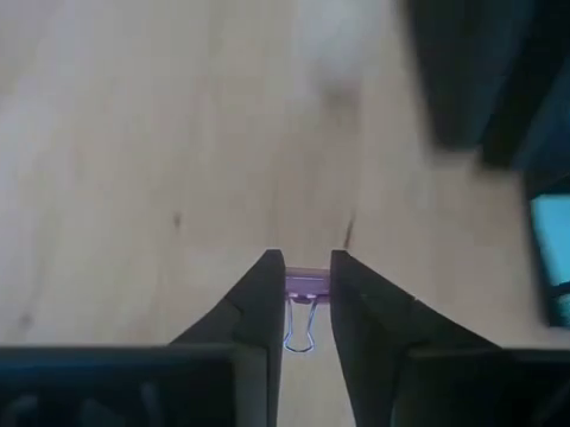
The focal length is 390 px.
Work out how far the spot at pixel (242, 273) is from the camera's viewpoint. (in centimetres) 17.9
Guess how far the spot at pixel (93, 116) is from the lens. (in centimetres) 18.6
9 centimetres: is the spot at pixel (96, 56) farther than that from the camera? Yep.
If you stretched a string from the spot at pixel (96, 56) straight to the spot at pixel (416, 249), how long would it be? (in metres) 0.199
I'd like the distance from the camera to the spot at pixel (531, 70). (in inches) 3.5
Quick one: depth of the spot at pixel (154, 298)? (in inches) 6.5
